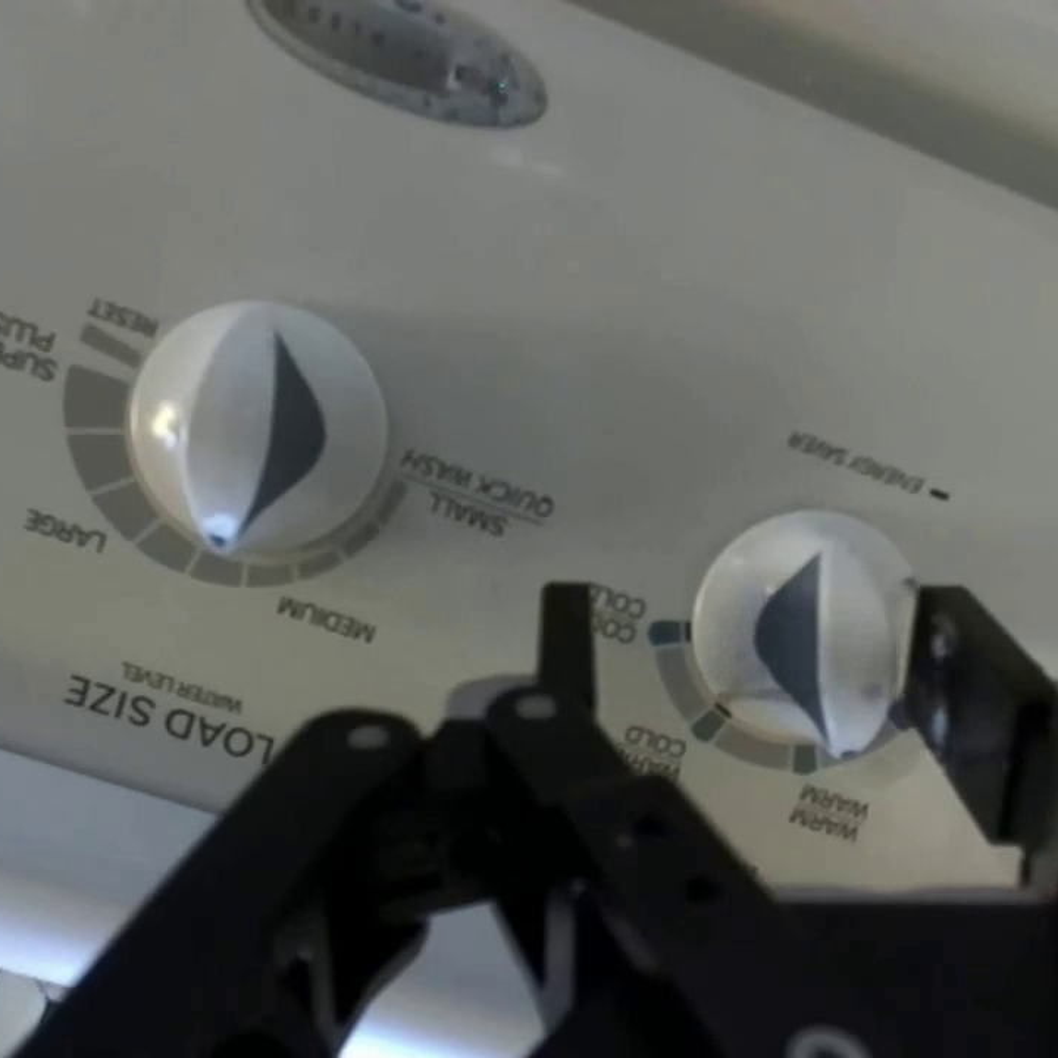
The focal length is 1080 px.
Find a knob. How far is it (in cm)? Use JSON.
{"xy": [259, 409], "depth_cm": 14.9}
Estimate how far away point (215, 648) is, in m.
0.179
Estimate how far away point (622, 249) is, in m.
0.177
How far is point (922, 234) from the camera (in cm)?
18.4
